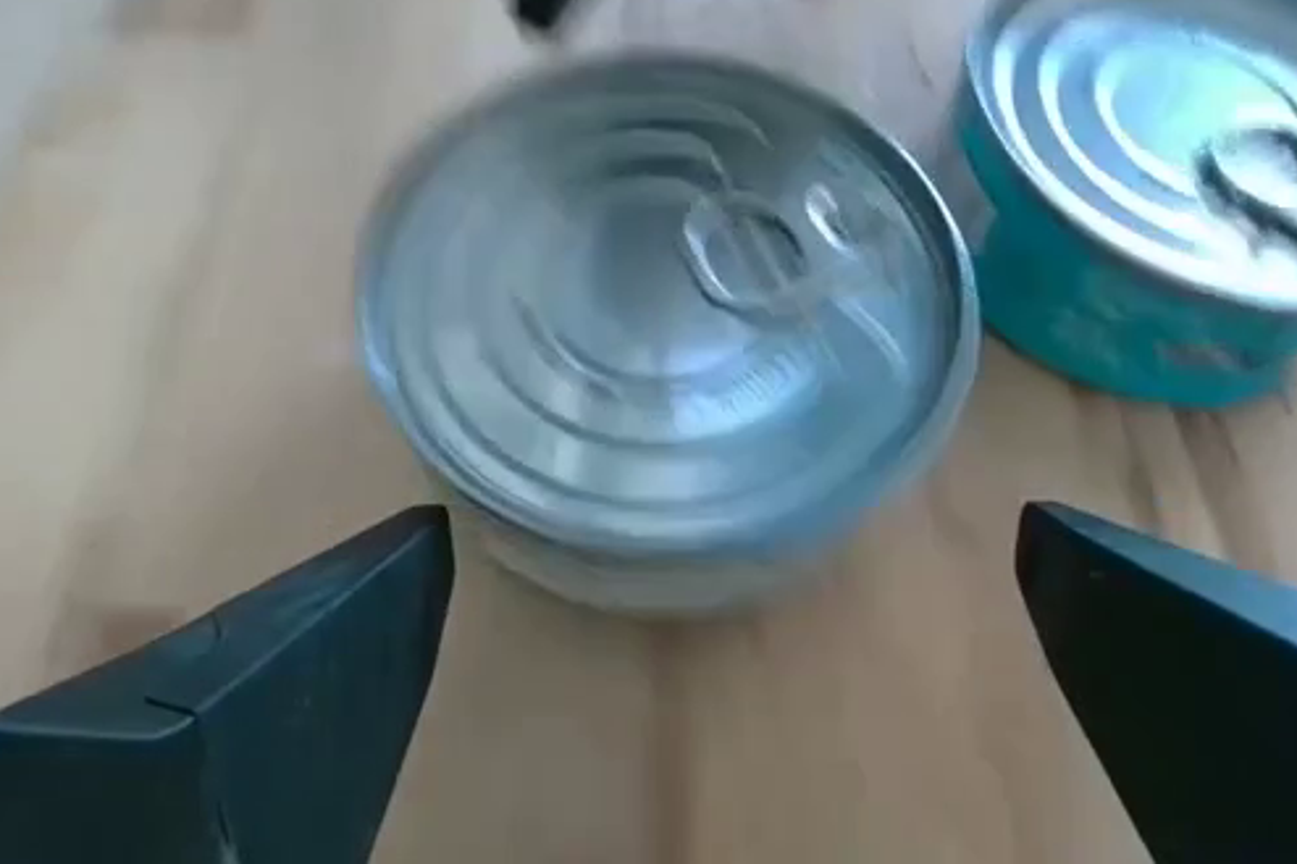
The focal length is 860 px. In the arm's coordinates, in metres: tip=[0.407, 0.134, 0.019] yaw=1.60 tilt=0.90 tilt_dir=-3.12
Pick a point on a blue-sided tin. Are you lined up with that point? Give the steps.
Blue-sided tin: pixel (1216, 151)
Going straight down, the gripper lands at: (747, 538)
Offset right in the image ~ 0.079 m
Offset up in the image ~ 0.065 m
Image right, in the arm's axes = (cos(yaw), sin(yaw)) = (cos(1.60), sin(1.60)) = (-0.029, 1.000)
Image up, in the arm's axes = (-sin(yaw), cos(yaw)) = (-1.000, -0.029)
Move = offset right * image right + offset up * image up = 0.079 * (-0.029, 1.000) + 0.065 * (-1.000, -0.029) = (-0.067, 0.077) m
Target = tip + move = (0.407, 0.134) + (-0.067, 0.077) = (0.340, 0.211) m
Distance to move = sqrt((-0.067)**2 + 0.077**2) = 0.102 m
Lined up (within 0.02 m)? 0.102 >= 0.02, so no
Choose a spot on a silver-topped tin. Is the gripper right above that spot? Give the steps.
Silver-topped tin: pixel (668, 295)
Going straight down, the gripper lands at: (747, 538)
Offset right in the image ~ -0.010 m
Offset up in the image ~ 0.032 m
Image right, in the arm's axes = (cos(yaw), sin(yaw)) = (cos(1.60), sin(1.60)) = (-0.029, 1.000)
Image up, in the arm's axes = (-sin(yaw), cos(yaw)) = (-1.000, -0.029)
Move = offset right * image right + offset up * image up = -0.010 * (-0.029, 1.000) + 0.032 * (-1.000, -0.029) = (-0.032, -0.011) m
Target = tip + move = (0.407, 0.134) + (-0.032, -0.011) = (0.375, 0.123) m
Distance to move = sqrt((-0.032)**2 + (-0.011)**2) = 0.034 m
Lined up (within 0.02 m)? 0.034 >= 0.02, so no
